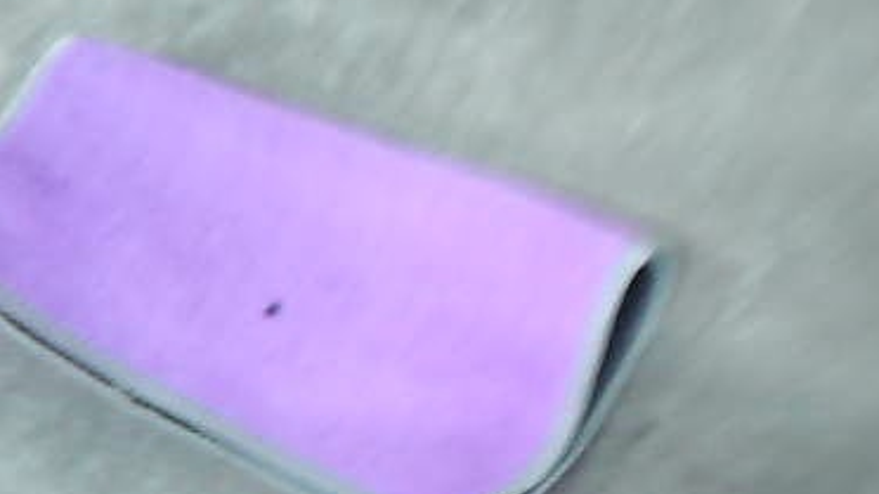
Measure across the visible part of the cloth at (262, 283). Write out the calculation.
Real span: about 10.5 cm
Edges: (185, 423), (350, 128)
Apparent span = sqrt((350 - 185)^2 + (423 - 128)^2) = 338 px
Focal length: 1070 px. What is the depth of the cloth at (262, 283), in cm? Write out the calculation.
Depth = focal length * real span / apparent span = 1070 * 10.5 / 338 = 33.2 cm
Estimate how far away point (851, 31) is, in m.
0.315
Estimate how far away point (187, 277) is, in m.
0.340
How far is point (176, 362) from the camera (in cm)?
32.8
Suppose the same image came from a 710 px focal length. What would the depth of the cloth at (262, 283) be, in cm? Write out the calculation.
Depth = focal length * real span / apparent span = 710 * 10.5 / 338 = 22.1 cm
